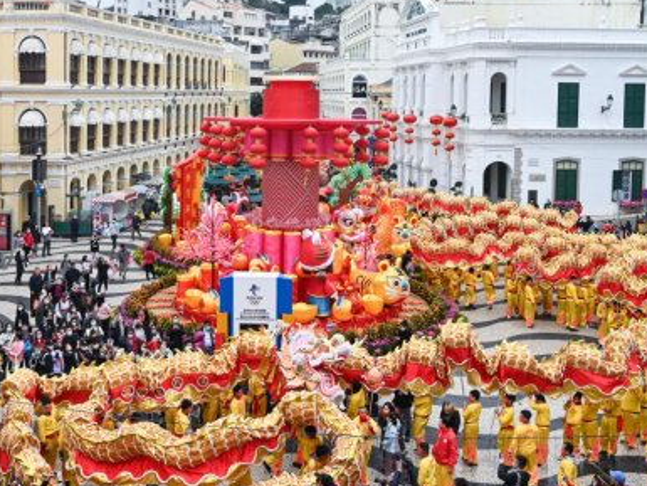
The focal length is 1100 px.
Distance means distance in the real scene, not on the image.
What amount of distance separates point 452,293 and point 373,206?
6.84 m

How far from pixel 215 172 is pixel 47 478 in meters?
46.3

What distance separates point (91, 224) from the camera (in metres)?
47.7

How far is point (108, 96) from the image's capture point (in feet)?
184

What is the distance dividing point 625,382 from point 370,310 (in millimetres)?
9483

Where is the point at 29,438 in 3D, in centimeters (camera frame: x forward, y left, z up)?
(1470, 397, -263)

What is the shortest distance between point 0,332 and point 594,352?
14448 mm

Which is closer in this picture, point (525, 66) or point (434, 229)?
point (434, 229)

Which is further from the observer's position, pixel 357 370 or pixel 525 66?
pixel 525 66

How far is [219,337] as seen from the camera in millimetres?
23950

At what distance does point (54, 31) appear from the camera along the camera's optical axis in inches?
1940

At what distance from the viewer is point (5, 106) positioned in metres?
48.9

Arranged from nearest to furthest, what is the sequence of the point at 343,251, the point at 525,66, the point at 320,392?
the point at 320,392 → the point at 343,251 → the point at 525,66

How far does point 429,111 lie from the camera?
60.7m

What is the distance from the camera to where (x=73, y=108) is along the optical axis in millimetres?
50715

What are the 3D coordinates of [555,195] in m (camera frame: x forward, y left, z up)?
(50.56, -10.59, 2.15)

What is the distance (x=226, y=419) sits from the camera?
14.8 metres

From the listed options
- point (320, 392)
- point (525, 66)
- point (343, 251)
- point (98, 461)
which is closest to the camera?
point (98, 461)

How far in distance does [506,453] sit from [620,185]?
35376 millimetres

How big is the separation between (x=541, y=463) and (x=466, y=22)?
4315cm

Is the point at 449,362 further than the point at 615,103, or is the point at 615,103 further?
the point at 615,103

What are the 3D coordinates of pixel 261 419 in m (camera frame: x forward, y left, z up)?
(15.13, 0.86, -2.44)

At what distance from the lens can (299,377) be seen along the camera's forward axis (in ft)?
58.4
